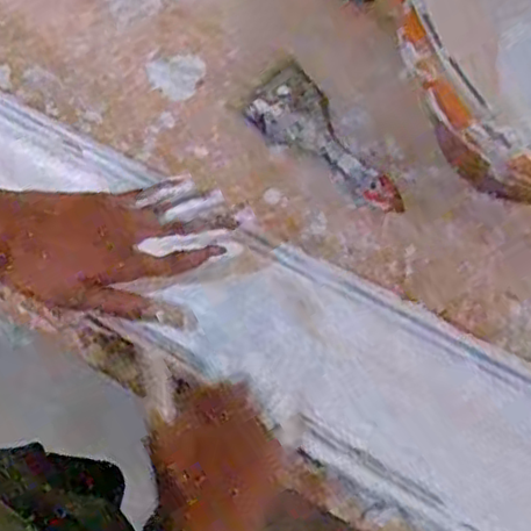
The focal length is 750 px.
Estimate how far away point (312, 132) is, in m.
0.624
